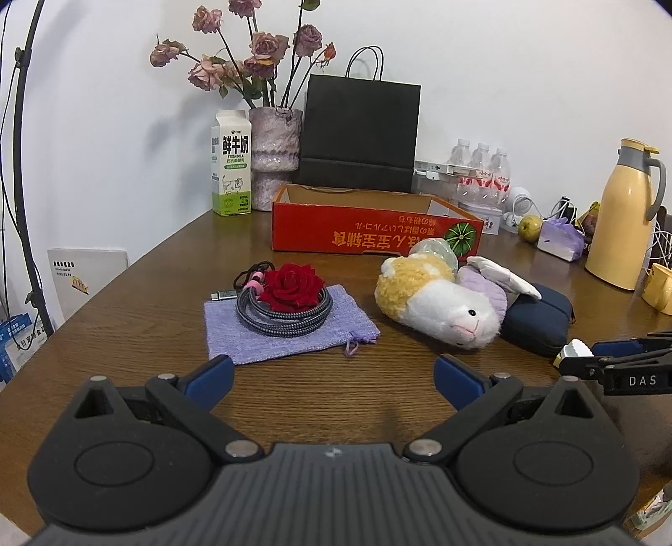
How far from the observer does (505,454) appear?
0.170 ft

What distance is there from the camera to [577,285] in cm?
43.2

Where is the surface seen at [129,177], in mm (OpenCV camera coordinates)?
(-600, -300, 738)

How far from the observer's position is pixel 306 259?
42.9 centimetres

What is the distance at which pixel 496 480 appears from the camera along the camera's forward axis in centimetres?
4.5

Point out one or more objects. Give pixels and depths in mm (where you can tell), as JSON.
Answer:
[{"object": "white milk carton", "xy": [231, 181], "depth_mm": 614}, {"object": "lilac drawstring fabric bag", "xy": [280, 348], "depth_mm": 237}, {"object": "tall yellow thermos jug", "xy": [622, 219]}, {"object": "red artificial rose", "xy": [292, 286], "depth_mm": 276}]

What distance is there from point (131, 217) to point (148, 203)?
0.265 ft

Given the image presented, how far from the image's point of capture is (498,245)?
1.984 ft

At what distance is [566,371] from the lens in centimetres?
20.8

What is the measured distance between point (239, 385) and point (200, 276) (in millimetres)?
196

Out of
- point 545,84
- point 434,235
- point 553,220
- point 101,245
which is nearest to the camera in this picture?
point 434,235

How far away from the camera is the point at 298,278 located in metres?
0.280

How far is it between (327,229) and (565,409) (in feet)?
1.277

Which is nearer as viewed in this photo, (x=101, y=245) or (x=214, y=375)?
(x=214, y=375)

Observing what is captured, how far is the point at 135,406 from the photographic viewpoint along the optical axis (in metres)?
0.078

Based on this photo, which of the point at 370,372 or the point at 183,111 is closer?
the point at 370,372

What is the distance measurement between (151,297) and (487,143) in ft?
2.817

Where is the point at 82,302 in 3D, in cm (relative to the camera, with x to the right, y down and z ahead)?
(-93.1, 8.3, 87.9)
